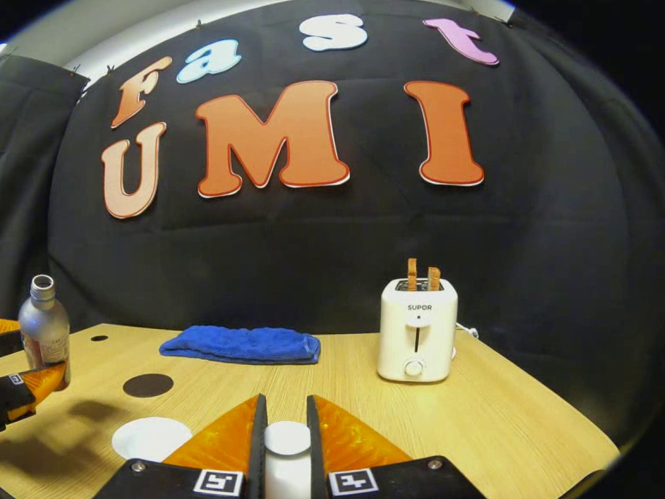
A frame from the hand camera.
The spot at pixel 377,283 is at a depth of 63.1 cm.
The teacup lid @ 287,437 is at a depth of 9.7 cm.
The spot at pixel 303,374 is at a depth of 45.0 cm.
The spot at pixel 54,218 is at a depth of 69.9 cm.
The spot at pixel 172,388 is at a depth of 35.8 cm.
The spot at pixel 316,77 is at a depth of 56.8 cm.
